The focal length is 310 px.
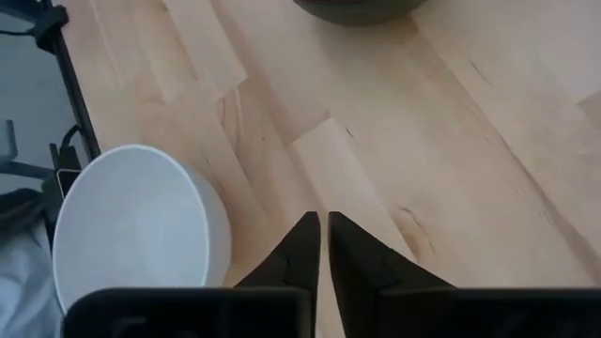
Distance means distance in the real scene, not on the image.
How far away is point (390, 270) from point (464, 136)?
0.18 meters

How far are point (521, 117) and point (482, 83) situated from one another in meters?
0.04

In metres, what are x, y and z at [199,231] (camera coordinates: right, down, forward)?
(-0.087, 0.053, 0.268)

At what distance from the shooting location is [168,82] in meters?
0.32

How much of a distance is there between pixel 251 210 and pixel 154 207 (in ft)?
0.30

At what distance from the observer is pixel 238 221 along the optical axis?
10.54 inches

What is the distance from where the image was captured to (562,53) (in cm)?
19.9

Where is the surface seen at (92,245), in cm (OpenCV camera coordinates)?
(-17.4, 6.3, 25.5)

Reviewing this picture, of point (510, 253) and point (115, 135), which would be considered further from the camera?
point (115, 135)

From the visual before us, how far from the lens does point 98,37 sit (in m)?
0.36

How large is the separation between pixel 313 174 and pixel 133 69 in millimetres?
242

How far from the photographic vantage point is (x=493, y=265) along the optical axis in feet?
0.65

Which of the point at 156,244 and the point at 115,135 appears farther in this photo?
the point at 115,135

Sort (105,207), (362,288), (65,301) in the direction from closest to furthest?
(362,288), (65,301), (105,207)

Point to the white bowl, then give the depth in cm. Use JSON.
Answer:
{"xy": [131, 230], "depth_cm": 27.5}

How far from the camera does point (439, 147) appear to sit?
0.714 ft

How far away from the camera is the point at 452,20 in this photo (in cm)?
22.5

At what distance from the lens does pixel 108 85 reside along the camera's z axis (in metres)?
0.35
